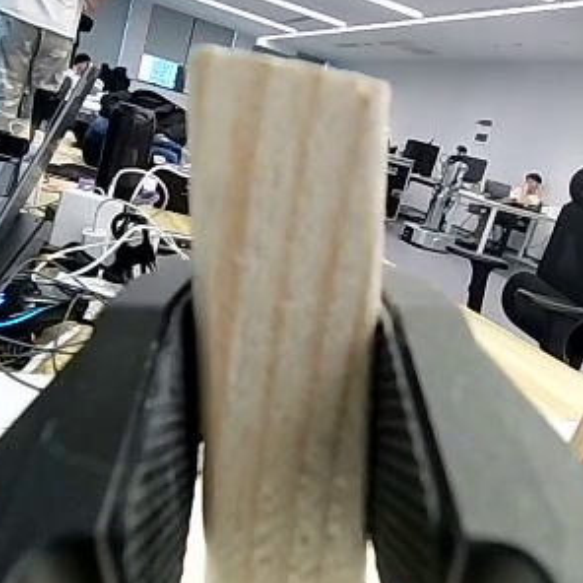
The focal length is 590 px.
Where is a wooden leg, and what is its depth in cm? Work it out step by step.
Pixel: (290, 225)
Edges: (201, 381), (367, 381)
Apparent size = 367 - 201 = 166 px
Physical size ≈ 2.1 cm
Distance = focal length × physical size / apparent size = 590 × 2.1 / 166 = 7.5 cm
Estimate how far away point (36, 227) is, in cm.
83.1
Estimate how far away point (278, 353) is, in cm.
7.5
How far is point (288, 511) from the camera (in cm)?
7.9
